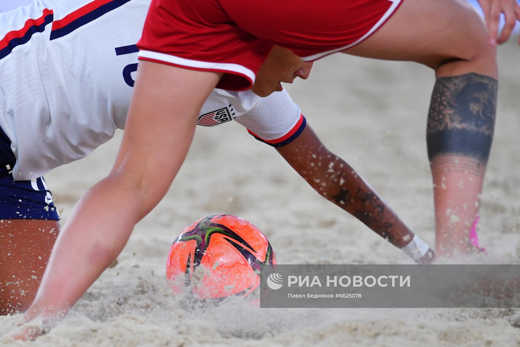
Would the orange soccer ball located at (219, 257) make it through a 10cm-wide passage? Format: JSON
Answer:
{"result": false}
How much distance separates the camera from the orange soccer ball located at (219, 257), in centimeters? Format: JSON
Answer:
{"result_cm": 155.5}
